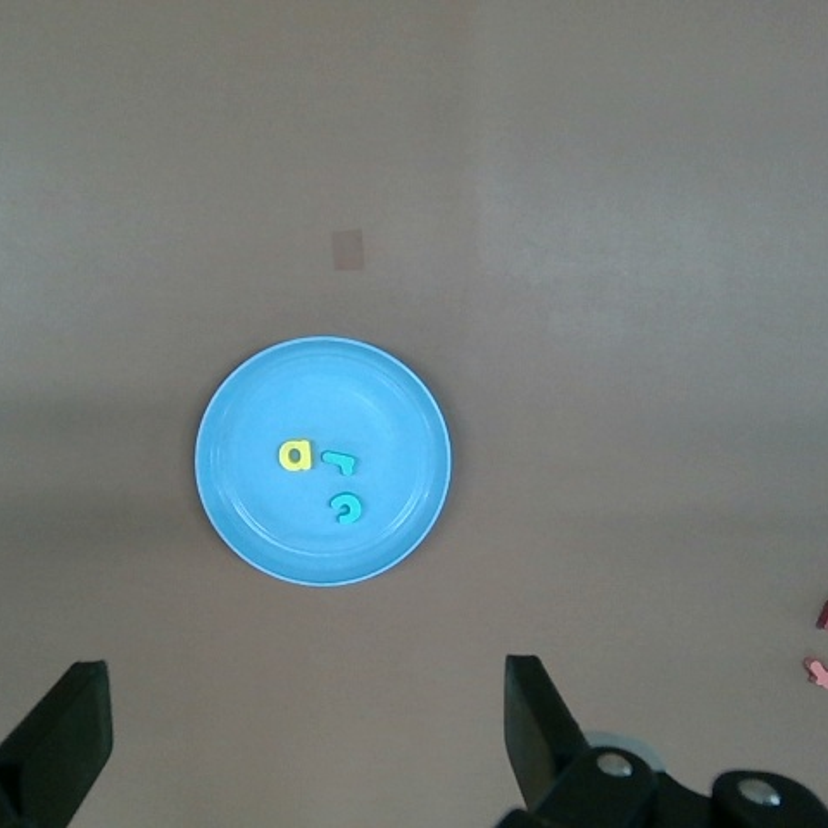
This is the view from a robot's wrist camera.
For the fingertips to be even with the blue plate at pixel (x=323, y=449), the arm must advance 37.5 cm.
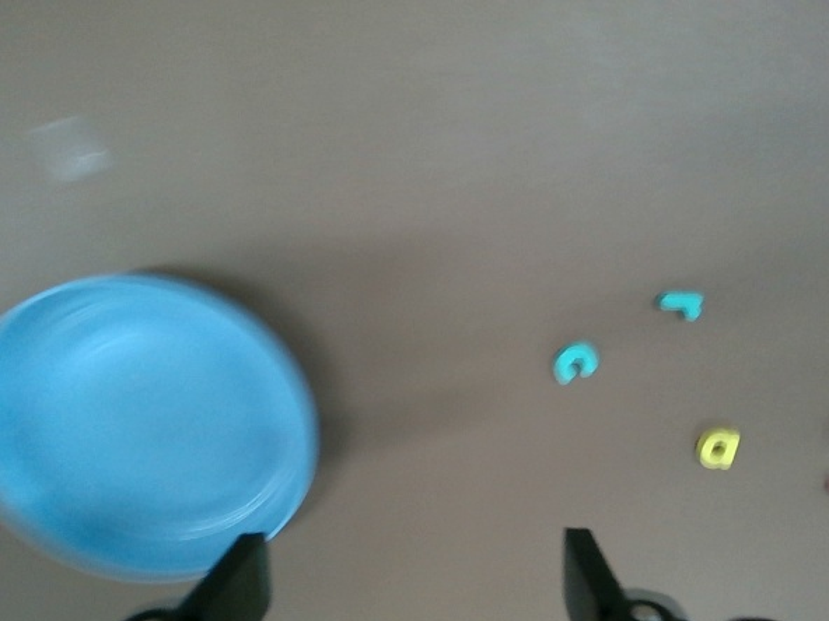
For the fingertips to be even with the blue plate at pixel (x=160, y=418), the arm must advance 17.7 cm.
